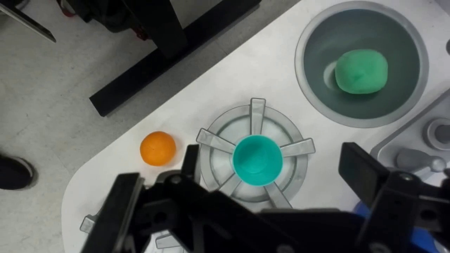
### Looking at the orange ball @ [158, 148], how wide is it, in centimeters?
Approx. 4.1cm

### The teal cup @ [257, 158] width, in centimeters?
Approx. 4.9cm

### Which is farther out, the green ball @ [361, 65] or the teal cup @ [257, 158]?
The green ball

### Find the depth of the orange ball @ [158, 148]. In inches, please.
Approx. 11.8in

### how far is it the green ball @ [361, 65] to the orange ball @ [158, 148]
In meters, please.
Approx. 0.273m

